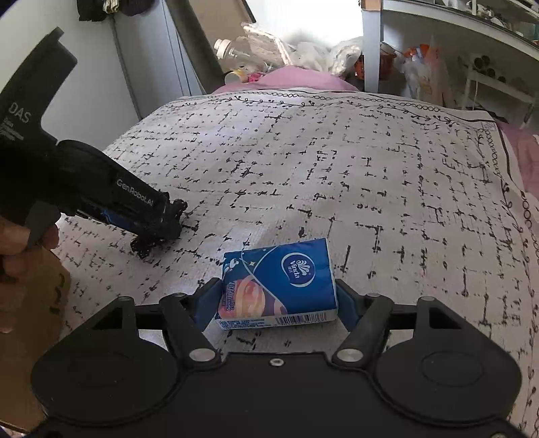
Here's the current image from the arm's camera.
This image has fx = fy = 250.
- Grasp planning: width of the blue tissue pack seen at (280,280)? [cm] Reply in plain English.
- Close to 6.0 cm.
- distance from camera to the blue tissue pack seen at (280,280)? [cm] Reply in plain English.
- The blue tissue pack seen at (280,280) sits about 12.9 cm away.
